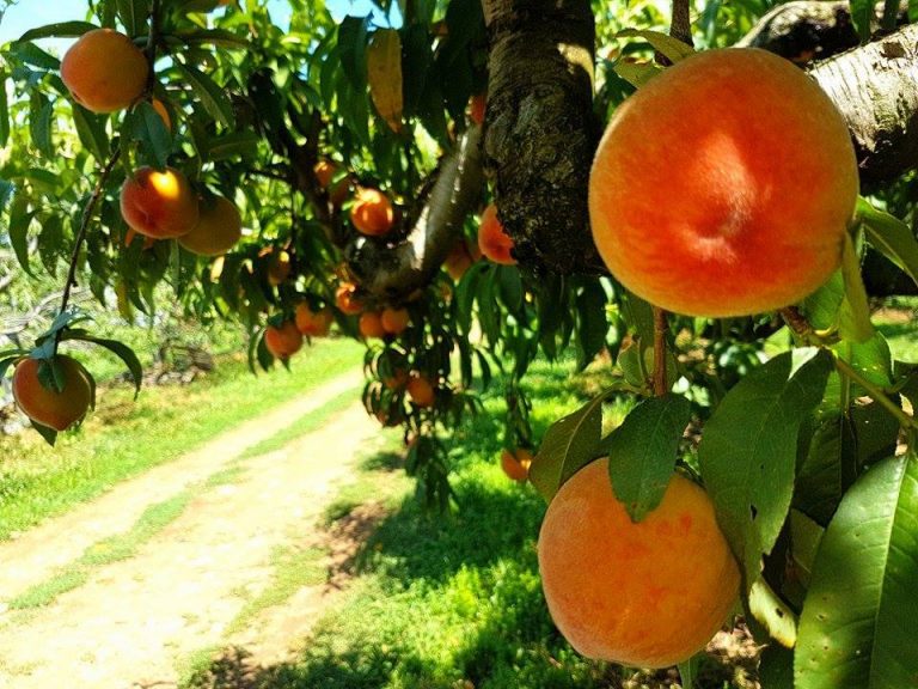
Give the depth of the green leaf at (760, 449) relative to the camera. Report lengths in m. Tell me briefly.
Roughly 0.356 m.
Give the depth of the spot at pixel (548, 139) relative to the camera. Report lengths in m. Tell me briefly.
Roughly 0.433 m.
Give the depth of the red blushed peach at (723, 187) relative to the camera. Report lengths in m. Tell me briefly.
Roughly 0.312 m.
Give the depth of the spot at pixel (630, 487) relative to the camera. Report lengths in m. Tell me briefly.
Roughly 0.362 m.
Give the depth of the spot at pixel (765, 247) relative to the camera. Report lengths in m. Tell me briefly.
Roughly 0.315 m.
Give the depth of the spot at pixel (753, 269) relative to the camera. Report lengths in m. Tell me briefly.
Roughly 0.317 m.
